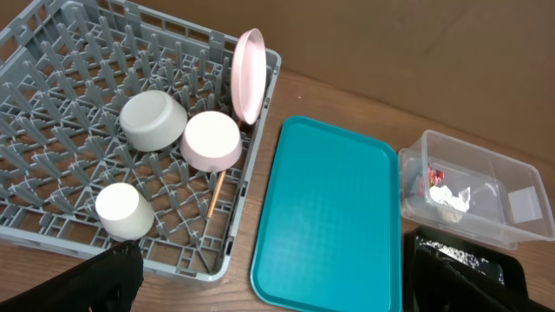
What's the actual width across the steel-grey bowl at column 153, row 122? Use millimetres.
106 mm
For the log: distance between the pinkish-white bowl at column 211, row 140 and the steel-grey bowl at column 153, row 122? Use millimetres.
100 mm
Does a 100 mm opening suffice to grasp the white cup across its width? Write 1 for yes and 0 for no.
1
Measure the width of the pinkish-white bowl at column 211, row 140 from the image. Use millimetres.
105 mm
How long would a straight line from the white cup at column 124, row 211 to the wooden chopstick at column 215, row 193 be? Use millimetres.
167 mm
